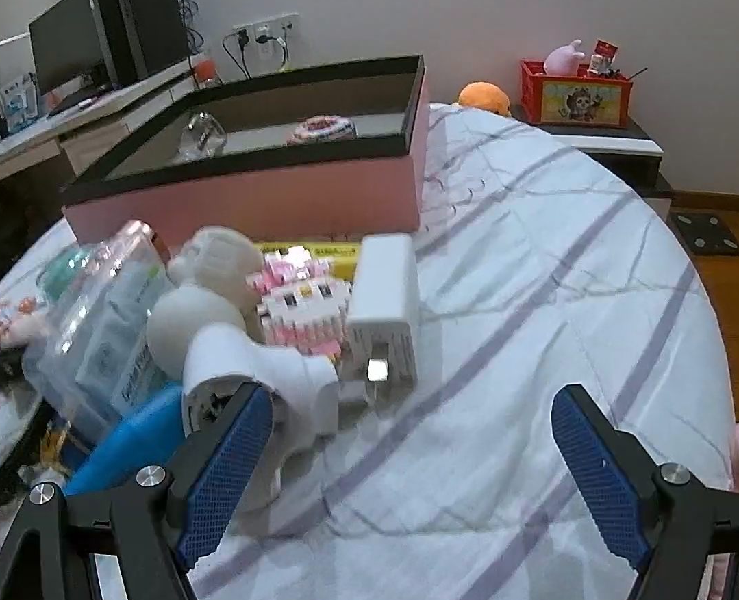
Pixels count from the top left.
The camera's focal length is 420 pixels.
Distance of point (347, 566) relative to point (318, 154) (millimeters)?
194
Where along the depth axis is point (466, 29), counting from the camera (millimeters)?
1118
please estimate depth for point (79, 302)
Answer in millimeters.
148
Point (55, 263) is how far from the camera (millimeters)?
236
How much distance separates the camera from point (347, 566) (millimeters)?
112
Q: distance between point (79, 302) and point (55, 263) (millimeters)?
134
